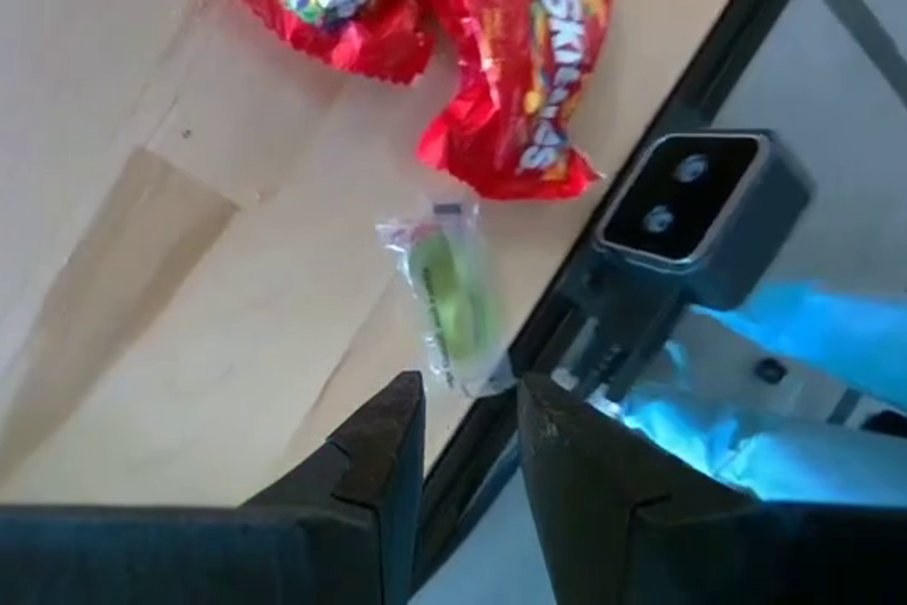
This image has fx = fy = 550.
Query: Determine if the end effector, advanced 4 centimetres along its pointing direction, would still be short of the green sweet at pixel (453, 308).
Result: Yes.
